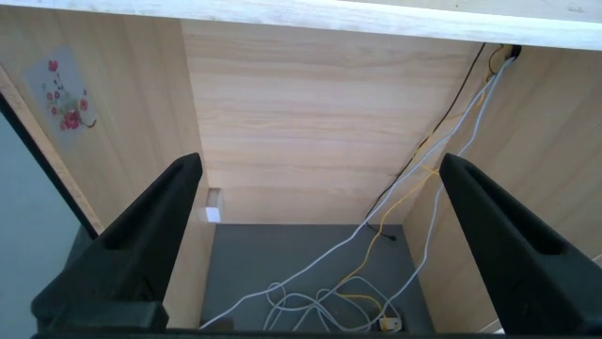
At what distance from the camera does pixel (89, 23) appear? 35.7 cm
Let me know the depth of pixel (73, 52). 33.7 cm
Straight-line distance, pixel (468, 270) to pixel (73, 52)? 97.5 cm
Along the viewing direction, how far away is pixel (29, 34)? 28.0 cm
Estimate the distance from the camera to pixel (309, 201). 112.2 cm
